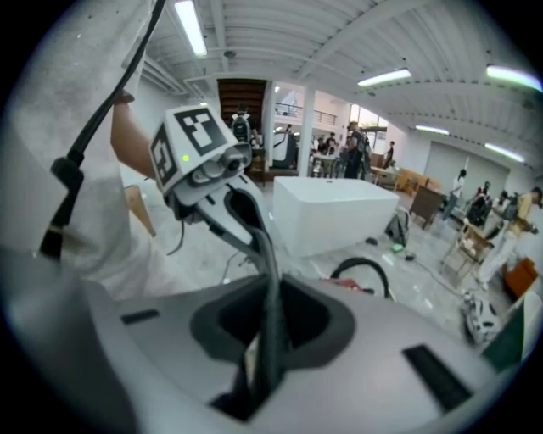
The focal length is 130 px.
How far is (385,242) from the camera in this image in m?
1.34

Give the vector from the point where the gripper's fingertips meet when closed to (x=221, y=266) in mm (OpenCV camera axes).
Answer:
(-449, 409, 892)

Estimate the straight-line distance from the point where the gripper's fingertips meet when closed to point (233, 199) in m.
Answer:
0.12

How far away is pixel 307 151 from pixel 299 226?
10.141 ft

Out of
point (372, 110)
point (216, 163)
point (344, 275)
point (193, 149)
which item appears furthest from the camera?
point (372, 110)

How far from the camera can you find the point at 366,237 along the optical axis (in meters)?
1.37

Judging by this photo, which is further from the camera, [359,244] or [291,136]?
[291,136]

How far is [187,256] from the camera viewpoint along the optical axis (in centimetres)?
103.6

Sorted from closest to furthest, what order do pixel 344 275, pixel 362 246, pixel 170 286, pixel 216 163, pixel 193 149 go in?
pixel 193 149 → pixel 216 163 → pixel 170 286 → pixel 344 275 → pixel 362 246

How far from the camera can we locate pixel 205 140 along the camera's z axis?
0.385ft

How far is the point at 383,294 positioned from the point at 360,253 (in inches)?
19.99

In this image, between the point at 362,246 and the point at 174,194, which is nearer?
the point at 174,194

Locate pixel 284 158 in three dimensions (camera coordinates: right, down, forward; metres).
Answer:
(0.286, -1.611, 3.628)

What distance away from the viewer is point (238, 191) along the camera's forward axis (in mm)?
170

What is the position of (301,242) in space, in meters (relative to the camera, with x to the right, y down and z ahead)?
(0.226, 0.249, 1.057)

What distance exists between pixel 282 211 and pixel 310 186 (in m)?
0.50

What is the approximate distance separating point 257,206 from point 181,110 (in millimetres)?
151

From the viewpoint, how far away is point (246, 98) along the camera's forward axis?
3.02 m

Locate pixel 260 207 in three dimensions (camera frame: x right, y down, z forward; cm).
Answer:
(-2.0, -0.8, 18.1)

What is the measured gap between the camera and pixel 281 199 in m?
1.30

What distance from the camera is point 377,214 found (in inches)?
47.61

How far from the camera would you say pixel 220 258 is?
3.528 feet

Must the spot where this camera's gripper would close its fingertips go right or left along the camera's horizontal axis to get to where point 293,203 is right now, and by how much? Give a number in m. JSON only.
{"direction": "right", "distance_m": 0.153}

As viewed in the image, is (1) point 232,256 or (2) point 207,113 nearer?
(2) point 207,113

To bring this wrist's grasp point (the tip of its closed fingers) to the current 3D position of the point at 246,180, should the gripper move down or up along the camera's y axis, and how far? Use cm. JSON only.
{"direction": "up", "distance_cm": 10.0}

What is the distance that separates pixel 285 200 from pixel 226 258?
0.77 metres

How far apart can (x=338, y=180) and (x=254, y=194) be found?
5.568ft
